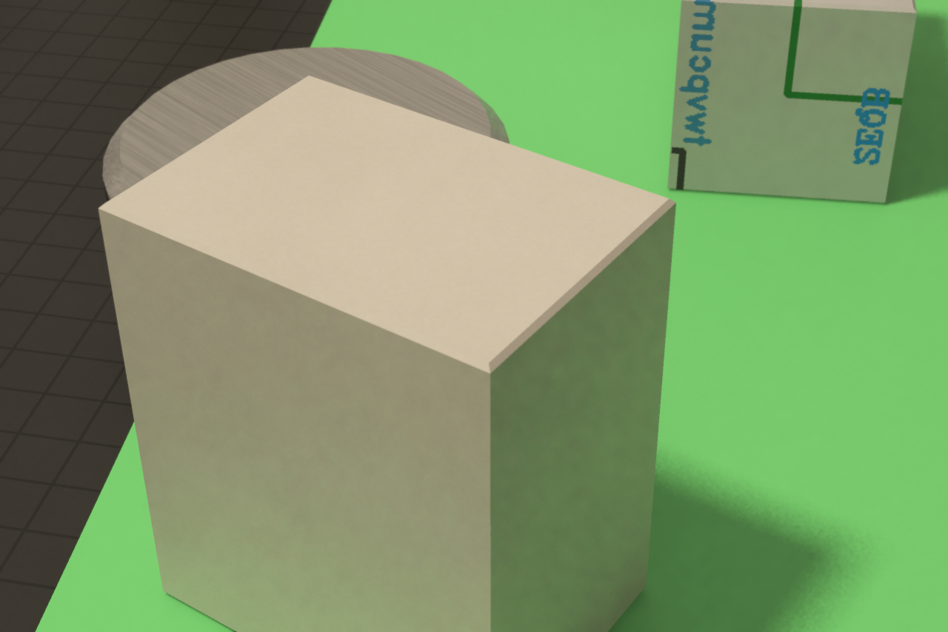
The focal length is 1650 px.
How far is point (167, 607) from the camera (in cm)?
28.3
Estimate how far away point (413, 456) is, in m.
0.225
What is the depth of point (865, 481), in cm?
30.8
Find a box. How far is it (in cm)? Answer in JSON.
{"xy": [392, 373], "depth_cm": 21.8}
